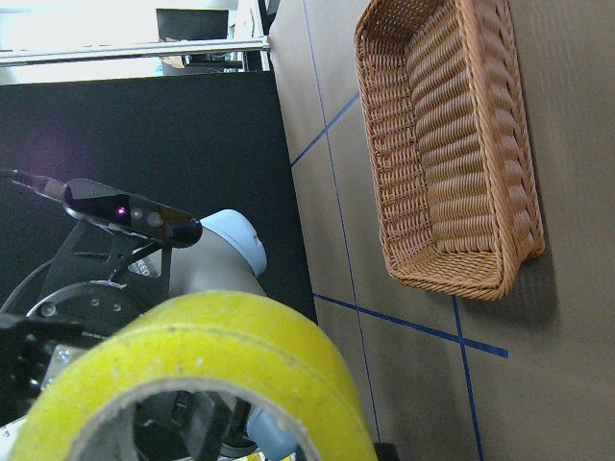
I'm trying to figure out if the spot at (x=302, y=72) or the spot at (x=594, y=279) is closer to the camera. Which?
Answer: The spot at (x=594, y=279)
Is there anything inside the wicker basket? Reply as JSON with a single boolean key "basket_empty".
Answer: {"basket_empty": true}
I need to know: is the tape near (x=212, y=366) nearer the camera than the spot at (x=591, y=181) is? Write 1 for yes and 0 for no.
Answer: 1
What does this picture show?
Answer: A yellow ring-shaped object is close to the camera, with a woven basket on a table and part of a robot arm behind it.
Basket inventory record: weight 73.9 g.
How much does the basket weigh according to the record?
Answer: The basket weighs 73.9 g.
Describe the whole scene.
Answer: A tan tabletop marked with thin blue lines holds an empty brown wicker basket. A yellow ring that looks like a roll of tape fills the lower left foreground. Behind it on the left are a grey and light blue robot arm, a black cable and a dark background.
